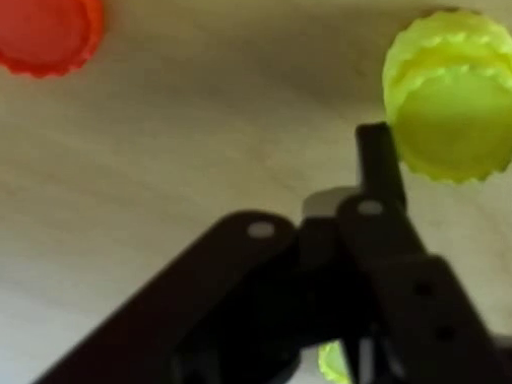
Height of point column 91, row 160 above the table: 0.0 centimeters.
